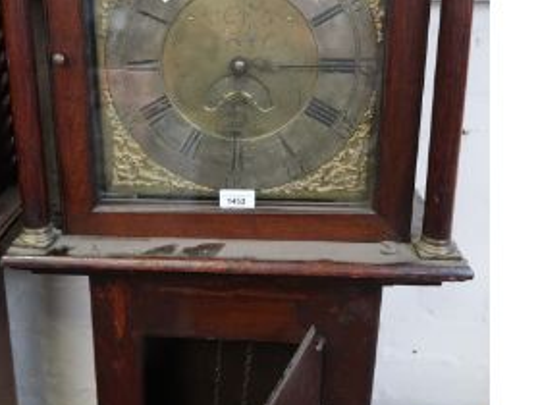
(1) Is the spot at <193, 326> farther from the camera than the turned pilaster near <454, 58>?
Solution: yes
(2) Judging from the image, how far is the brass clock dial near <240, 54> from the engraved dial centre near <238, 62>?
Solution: 0.8 centimetres
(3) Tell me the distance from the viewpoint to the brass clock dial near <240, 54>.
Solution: 72.0 centimetres
